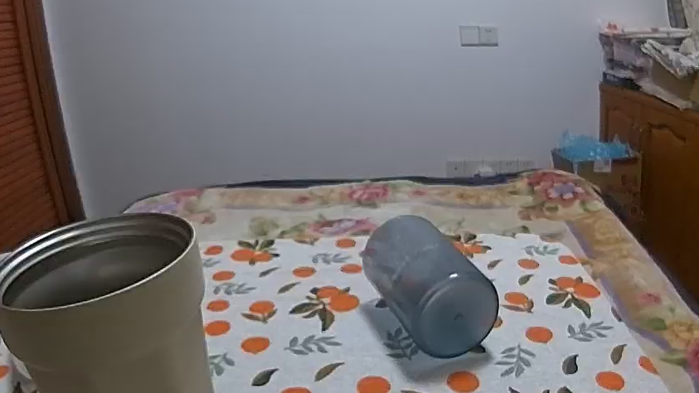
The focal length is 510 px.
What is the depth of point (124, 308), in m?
0.16
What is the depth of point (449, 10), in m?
1.89
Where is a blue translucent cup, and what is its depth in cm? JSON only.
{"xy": [429, 288], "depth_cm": 29.9}
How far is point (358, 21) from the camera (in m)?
1.98
